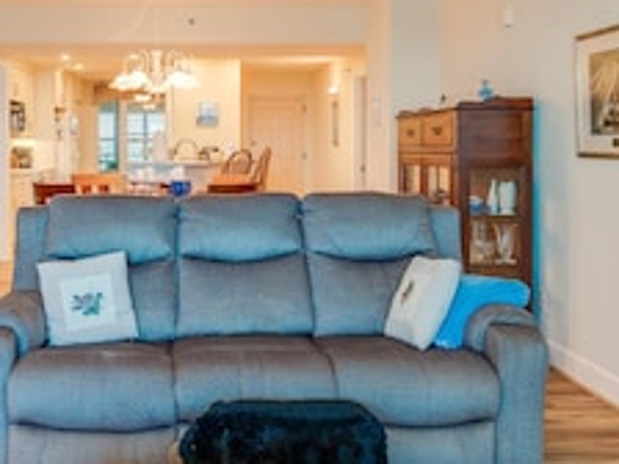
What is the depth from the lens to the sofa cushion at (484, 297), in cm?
314.5
